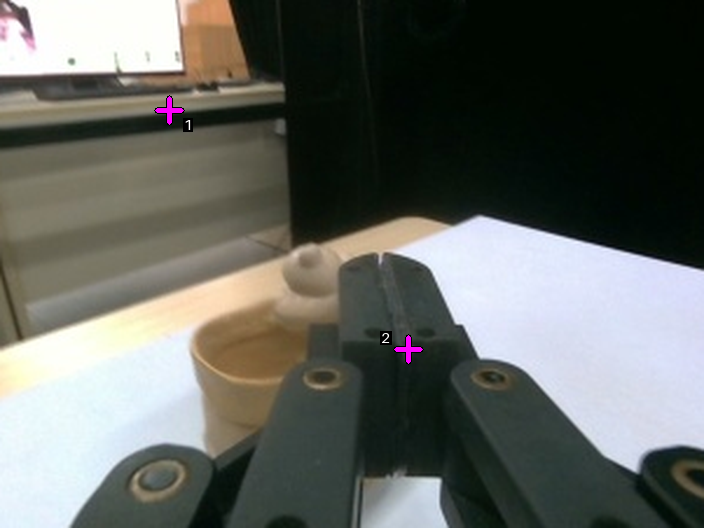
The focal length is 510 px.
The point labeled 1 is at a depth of 41.2 in.
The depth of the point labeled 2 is 3.1 in.
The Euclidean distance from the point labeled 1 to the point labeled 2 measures 43.2 in.
